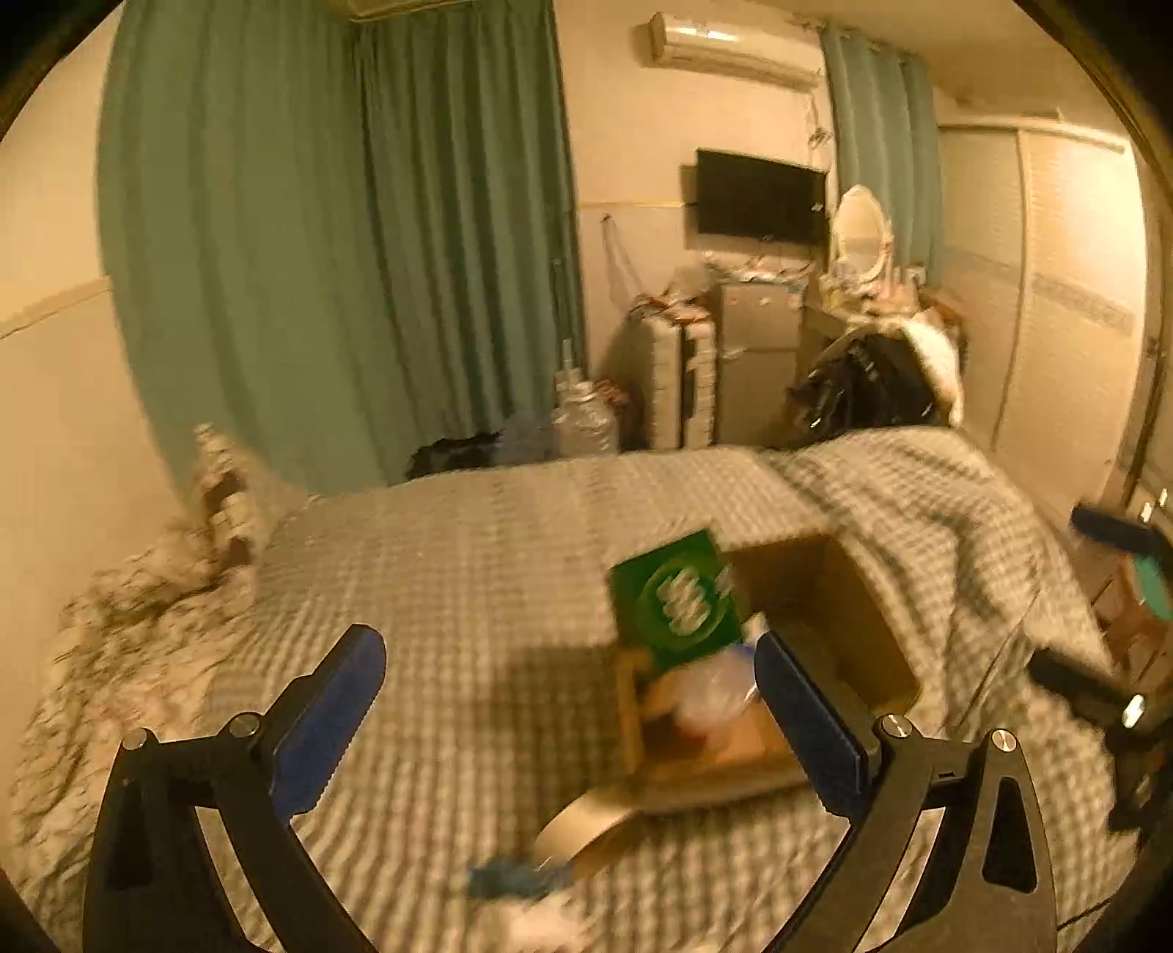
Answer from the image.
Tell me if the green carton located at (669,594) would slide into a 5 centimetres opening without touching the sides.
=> no
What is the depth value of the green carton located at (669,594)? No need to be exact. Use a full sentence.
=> From the lens, the green carton located at (669,594) is about 30 centimetres away.
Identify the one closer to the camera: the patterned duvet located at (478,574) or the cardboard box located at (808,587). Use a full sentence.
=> Between the patterned duvet located at (478,574) and the cardboard box located at (808,587), the one more in the foreground is the cardboard box.
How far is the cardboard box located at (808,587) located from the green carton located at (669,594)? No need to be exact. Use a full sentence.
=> The segment joining the cardboard box located at (808,587) and the green carton located at (669,594) has a length of 21 centimetres.
